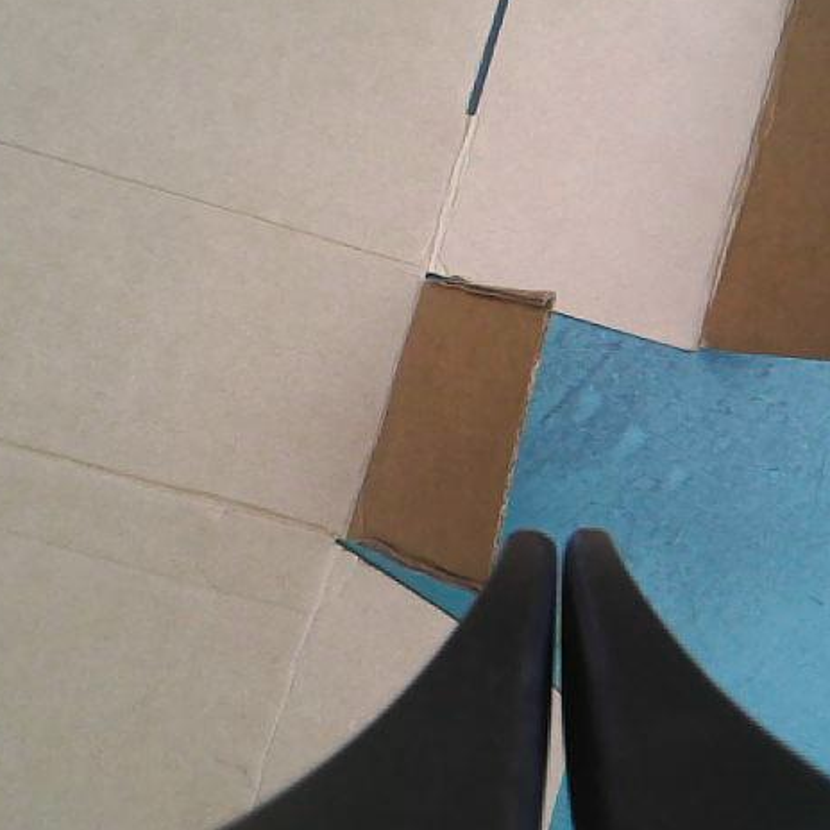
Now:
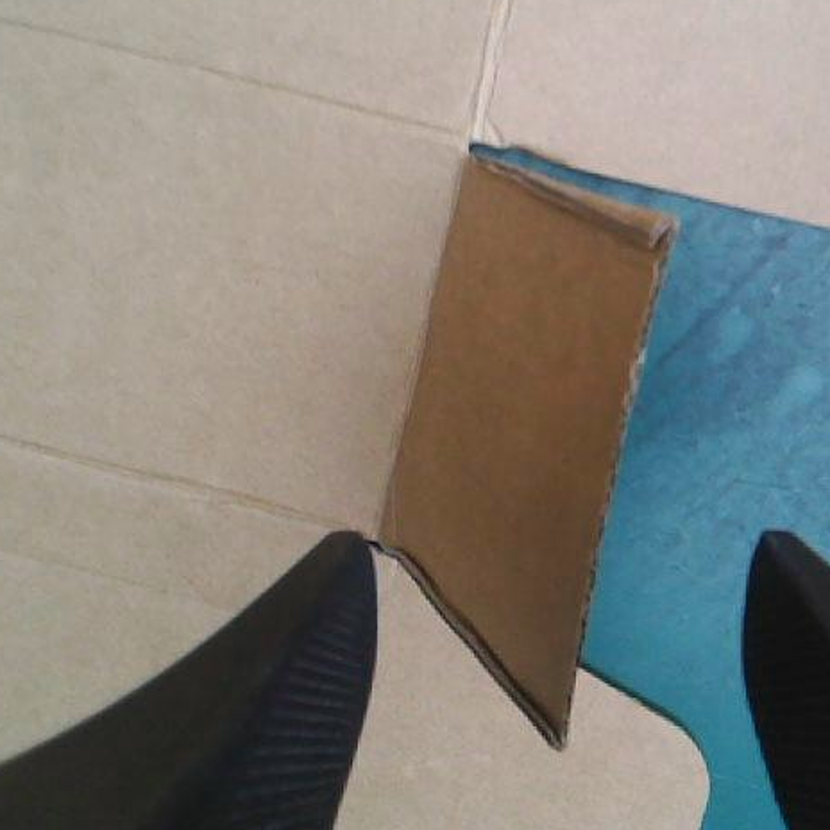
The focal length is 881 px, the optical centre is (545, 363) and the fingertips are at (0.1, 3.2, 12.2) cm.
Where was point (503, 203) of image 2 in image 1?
[452, 302]
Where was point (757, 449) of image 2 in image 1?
[604, 481]
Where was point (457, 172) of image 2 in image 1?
[417, 291]
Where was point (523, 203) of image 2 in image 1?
[465, 299]
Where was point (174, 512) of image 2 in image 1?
[198, 519]
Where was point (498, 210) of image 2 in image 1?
[448, 306]
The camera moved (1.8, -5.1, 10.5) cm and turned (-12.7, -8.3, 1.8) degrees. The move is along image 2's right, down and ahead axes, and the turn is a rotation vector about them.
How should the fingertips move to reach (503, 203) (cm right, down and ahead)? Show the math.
Match in image 1: (452, 302)
Lens distortion: small
With the camera's turn undone = (452, 302) rotated by (12.7, 8.3, -1.8) degrees = (574, 101)
Shift in y = 101 - 203 = -102 px
Pixels from centre = 101 - 363 = -262 px
Depth = (focal length × move down - pixels from centre × move ahead) / shift = (881 × (-5.1) - (-262) × 10.5) / (-102) = (-4493.1 - (-2751)) / (-102) = -1742.1 / (-102) = 17.1 cm
Right of the camera = (x - centre x) × depth / focal length = (503 - 545) × 17.1 / 881 = -0.8 cm
Down from the camera = (y - centre y) × depth / focal length = (203 - 363) × 17.1 / 881 = -3.1 cm
From the fingertips = (right, down, depth) - fingertips = (-0.8, -3.1, 17.1) - (0.1, 3.2, 12.2) = (-0.9, -6.3, 4.9) cm
Between the fingers? no
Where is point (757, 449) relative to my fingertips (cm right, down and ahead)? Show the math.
Match in image 1: (604, 481)
Lens distortion: small
With the camera's turn undone = (604, 481) rotated by (12.7, 8.3, -1.8) degrees = (735, 281)
Shift in y = 281 - 449 = -168 px
Pixels from centre = 281 - 363 = -82 px
Depth = (focal length × move down - pixels from centre × move ahead) / shift = (881 × (-5.1) - (-82) × 10.5) / (-168) = (-4493.1 - (-861)) / (-168) = -3632.1 / (-168) = 21.6 cm
Right of the camera = (x - centre x) × depth / focal length = (757 - 545) × 21.6 / 881 = 5.2 cm
Down from the camera = (y - centre y) × depth / focal length = (449 - 363) × 21.6 / 881 = 2.1 cm
From the fingertips = (right, down, depth) - fingertips = (5.2, 2.1, 21.6) - (0.1, 3.2, 12.2) = (5.1, -1.1, 9.4) cm
Between the fingers? no
